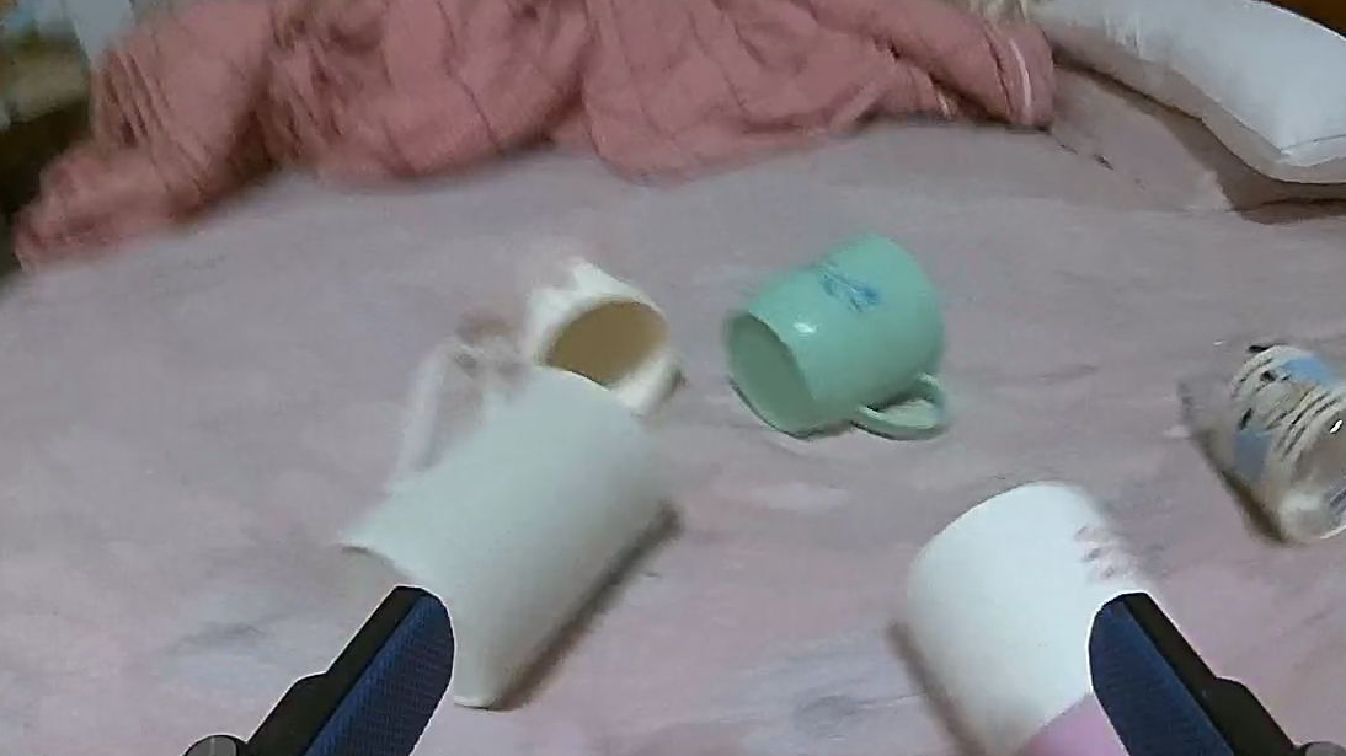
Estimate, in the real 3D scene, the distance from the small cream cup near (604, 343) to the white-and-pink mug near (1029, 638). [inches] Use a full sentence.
From the small cream cup near (604, 343) to the white-and-pink mug near (1029, 638) it is 11.2 inches.
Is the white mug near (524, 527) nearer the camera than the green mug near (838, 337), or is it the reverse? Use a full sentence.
In the comparison between the white mug near (524, 527) and the green mug near (838, 337), the closer to the camera is the white mug.
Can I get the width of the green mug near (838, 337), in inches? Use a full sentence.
Side to side, the width of the green mug near (838, 337) is about 4.6 inches.
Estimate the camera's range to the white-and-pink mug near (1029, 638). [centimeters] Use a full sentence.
The camera is separated from the white-and-pink mug near (1029, 638) by 18.6 centimeters.
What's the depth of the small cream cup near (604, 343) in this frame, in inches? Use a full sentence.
The small cream cup near (604, 343) is at a depth of 15.9 inches.
